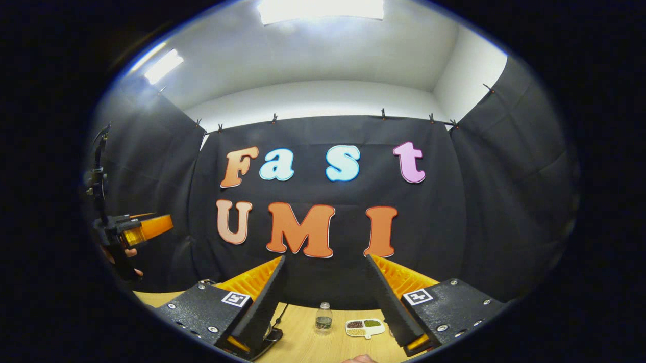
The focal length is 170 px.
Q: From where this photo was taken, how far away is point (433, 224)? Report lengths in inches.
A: 29.6 in
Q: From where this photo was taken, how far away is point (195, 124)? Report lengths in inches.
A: 38.7 in
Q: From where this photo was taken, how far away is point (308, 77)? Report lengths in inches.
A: 84.3 in
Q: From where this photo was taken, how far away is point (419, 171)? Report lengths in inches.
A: 33.5 in
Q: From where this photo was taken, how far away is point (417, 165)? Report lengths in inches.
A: 34.2 in
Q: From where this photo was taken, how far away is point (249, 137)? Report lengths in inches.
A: 39.5 in
